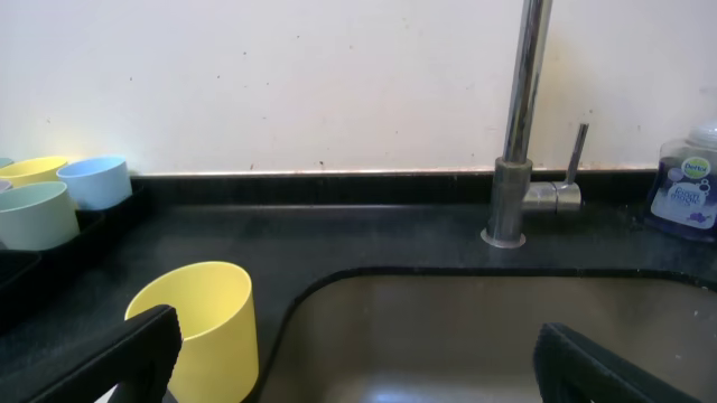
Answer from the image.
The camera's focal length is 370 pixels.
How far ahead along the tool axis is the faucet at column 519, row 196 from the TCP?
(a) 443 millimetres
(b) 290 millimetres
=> b
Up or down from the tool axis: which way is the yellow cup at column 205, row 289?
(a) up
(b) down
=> b
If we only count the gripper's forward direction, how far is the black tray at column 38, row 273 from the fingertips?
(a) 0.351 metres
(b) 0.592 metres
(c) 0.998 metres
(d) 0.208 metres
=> d
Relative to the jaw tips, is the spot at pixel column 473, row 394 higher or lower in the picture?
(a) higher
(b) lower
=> b
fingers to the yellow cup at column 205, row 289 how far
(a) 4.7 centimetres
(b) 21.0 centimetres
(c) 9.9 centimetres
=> b
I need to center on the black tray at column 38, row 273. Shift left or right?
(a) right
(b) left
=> b
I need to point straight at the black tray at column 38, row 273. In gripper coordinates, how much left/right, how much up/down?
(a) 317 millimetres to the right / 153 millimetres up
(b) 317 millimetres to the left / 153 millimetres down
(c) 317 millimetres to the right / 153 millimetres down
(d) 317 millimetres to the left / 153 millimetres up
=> b
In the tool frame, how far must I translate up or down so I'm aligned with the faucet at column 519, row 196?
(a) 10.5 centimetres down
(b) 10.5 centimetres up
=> a
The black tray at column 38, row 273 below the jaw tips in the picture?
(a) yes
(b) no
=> b
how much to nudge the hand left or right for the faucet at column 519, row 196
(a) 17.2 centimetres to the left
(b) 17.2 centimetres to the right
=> b
